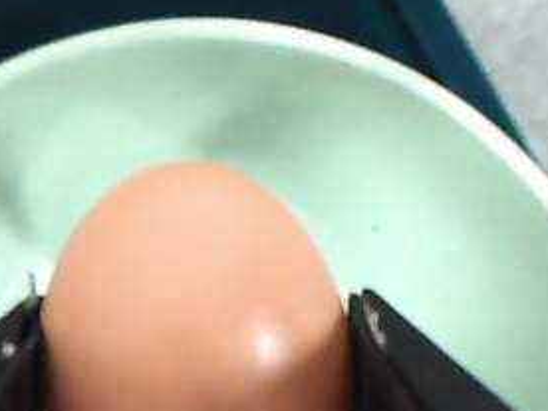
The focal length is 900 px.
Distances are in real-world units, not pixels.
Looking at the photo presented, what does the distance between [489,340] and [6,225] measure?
8.8 centimetres

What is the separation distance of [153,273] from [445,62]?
107 mm

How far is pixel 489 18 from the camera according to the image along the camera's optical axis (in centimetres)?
20.6

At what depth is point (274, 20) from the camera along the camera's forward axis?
191 millimetres

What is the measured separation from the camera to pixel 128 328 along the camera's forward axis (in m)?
0.111

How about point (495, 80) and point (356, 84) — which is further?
point (495, 80)

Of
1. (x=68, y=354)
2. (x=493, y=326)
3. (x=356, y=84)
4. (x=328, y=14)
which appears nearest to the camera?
(x=68, y=354)

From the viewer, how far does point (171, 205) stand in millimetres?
118

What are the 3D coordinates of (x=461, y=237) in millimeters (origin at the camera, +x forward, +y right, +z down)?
(160, 32, 5)

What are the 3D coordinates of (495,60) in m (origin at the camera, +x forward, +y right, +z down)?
(0.206, 0.050, -0.033)

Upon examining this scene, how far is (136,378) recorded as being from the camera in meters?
0.110

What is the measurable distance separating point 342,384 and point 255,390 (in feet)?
0.047

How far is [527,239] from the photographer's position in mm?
147

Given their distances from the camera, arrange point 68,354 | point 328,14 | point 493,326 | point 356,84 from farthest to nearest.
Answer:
point 328,14 → point 493,326 → point 356,84 → point 68,354

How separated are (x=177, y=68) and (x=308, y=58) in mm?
21

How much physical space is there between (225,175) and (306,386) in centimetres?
3.0

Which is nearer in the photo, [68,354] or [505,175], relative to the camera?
[68,354]

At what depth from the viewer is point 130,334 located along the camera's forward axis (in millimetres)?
111

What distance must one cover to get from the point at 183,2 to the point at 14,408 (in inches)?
4.18

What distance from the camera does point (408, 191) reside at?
0.532 feet

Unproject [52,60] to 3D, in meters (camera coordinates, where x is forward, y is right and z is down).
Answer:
(0.129, -0.033, -0.021)

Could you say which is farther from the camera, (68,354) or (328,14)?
(328,14)

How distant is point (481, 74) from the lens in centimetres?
19.8
